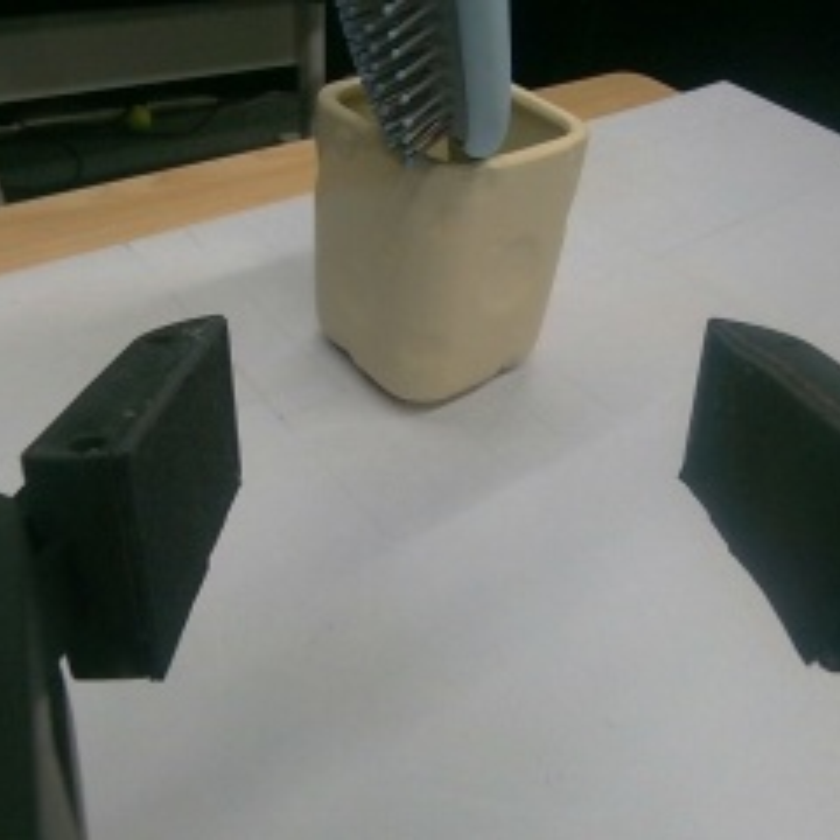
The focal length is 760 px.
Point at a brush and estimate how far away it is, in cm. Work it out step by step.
Pixel: (428, 43)
Endpoints: (362, 80), (509, 80)
Size in pixels = 509 - 362 = 147 px
Real size ~ 4.1 cm
Depth = focal length * real size / size in pixels = 760 * 4.1 / 147 = 21.2 cm
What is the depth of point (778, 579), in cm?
9.1
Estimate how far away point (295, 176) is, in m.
0.48
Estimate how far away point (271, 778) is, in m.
0.20
